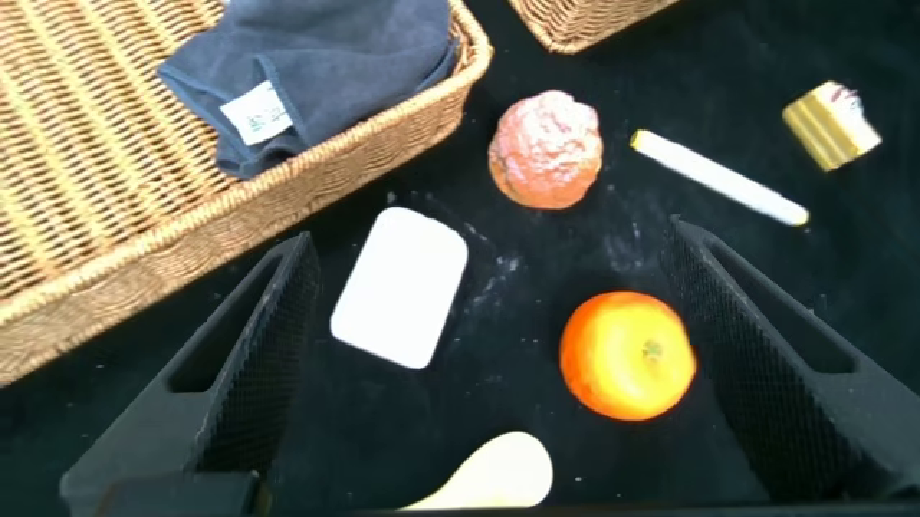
Along its longest axis, the white soap bar located at x=391, y=310 measures 8.4 cm.
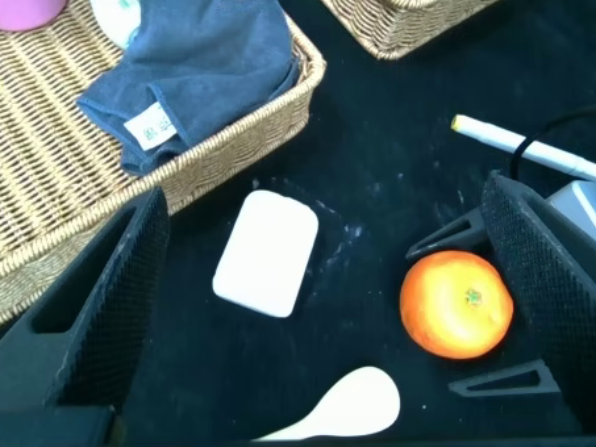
Along its longest axis, the soap bar located at x=262, y=267 measures 8.5 cm.
